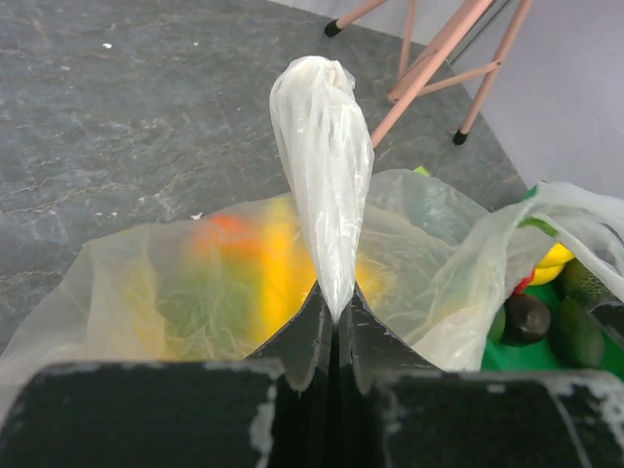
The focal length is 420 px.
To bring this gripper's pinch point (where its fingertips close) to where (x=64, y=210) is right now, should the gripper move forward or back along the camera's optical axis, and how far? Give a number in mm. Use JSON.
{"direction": "forward", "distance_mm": 178}

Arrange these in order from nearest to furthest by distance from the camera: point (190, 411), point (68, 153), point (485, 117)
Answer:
point (190, 411) < point (68, 153) < point (485, 117)

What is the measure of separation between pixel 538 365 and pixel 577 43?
1.749 feet

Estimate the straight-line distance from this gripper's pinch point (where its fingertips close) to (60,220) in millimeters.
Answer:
260

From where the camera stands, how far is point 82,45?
41.2 centimetres

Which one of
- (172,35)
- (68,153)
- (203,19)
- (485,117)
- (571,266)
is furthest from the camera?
(485,117)

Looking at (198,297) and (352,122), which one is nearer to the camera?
(352,122)

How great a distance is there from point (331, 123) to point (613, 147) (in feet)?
2.31

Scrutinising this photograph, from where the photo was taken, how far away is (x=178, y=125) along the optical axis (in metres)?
0.42

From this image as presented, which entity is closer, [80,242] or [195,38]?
[80,242]

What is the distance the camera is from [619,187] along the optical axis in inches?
25.06

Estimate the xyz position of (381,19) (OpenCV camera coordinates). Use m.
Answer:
(0.123, -0.374, 0.729)

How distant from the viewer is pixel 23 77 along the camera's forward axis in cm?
36.6

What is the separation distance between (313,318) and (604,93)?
2.477ft

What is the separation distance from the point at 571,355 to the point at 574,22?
0.54 m

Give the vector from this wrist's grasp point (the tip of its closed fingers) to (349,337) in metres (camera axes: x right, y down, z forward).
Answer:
(-0.001, 0.004, -0.056)

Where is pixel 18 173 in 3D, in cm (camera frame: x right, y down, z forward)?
(-21.5, -4.5, 32.5)

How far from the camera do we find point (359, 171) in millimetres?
130

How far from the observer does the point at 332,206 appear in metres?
0.12

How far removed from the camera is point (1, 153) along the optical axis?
32.7 centimetres

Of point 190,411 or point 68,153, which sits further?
point 68,153

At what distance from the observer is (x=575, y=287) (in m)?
0.55

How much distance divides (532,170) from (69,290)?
29.33 inches

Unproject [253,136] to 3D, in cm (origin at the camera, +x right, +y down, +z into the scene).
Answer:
(-6.1, -10.4, 46.0)

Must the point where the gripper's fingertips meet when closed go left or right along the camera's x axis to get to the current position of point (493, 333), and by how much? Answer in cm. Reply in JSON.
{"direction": "right", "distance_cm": 17.0}

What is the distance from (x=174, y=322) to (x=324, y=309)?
0.20 meters

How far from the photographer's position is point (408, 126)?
626mm
